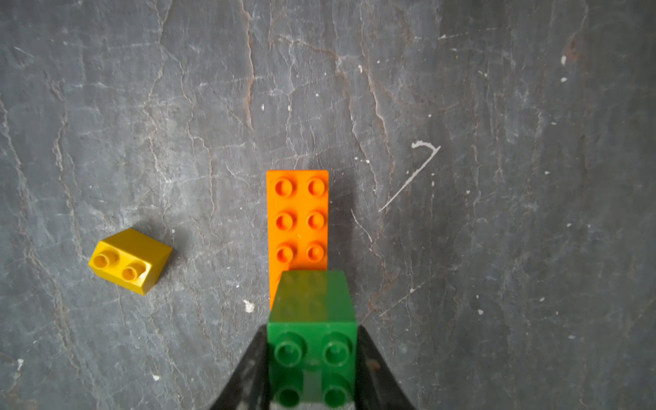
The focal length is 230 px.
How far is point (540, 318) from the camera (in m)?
0.232
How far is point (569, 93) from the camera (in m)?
0.195
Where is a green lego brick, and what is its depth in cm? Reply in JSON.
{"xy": [312, 319], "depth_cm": 8.0}
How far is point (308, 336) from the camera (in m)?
0.079
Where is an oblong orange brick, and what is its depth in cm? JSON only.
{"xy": [298, 219], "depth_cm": 11.9}
